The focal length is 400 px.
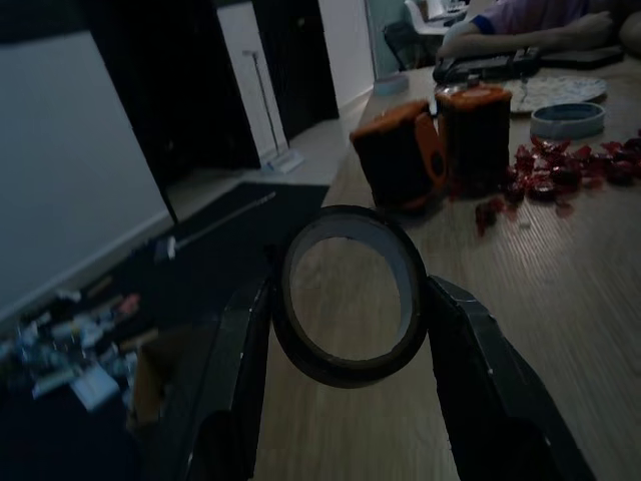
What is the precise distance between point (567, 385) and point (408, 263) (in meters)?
0.15

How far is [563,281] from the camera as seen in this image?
0.884 feet

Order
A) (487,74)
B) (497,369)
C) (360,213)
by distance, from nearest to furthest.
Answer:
(497,369) → (360,213) → (487,74)

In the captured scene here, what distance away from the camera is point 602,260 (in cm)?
28.0

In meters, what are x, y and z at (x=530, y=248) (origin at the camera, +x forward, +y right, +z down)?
(0.308, 0.162, 0.003)

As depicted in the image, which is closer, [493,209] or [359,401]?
[359,401]

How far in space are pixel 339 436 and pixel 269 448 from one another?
37 millimetres

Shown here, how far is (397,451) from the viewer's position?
194 mm

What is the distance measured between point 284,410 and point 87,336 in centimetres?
138.4

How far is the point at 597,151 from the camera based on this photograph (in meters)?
0.42

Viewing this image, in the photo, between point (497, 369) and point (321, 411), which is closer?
point (497, 369)

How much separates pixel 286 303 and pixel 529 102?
621mm

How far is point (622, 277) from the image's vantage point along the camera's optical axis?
10.30 inches

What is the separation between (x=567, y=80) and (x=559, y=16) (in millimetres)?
326

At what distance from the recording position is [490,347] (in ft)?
0.25

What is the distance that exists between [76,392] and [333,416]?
1239 mm

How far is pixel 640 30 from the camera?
2.201 feet

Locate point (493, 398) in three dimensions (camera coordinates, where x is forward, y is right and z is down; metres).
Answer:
(0.067, 0.029, 0.026)

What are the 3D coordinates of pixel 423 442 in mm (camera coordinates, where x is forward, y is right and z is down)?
(196, 50, 98)

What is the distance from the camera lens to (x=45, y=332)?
4.661 ft

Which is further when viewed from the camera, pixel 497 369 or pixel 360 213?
pixel 360 213

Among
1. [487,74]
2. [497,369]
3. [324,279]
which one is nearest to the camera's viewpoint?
[497,369]

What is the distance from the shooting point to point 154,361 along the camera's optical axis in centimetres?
109.6
